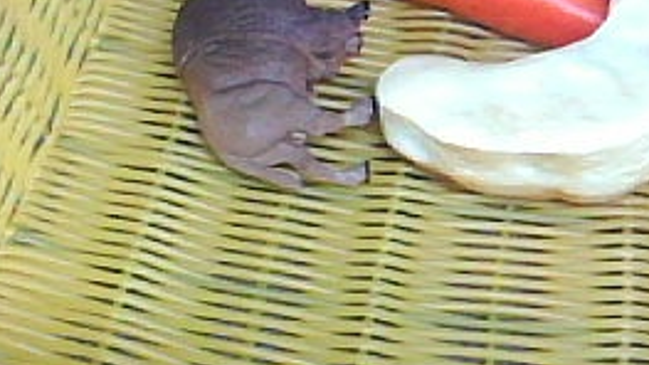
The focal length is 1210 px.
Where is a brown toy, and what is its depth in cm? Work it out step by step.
Position in the image: (252, 45)
Edges: (173, 54), (361, 46)
Apparent span = sqrt((361 - 173)^2 + (54 - 46)^2) = 188 px
True span ≈ 6.0 cm
Distance = focal length * true span / apparent span = 1210 * 6.0 / 188 = 38.6 cm
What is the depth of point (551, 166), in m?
0.342
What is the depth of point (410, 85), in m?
0.358
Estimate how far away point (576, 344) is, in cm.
33.4
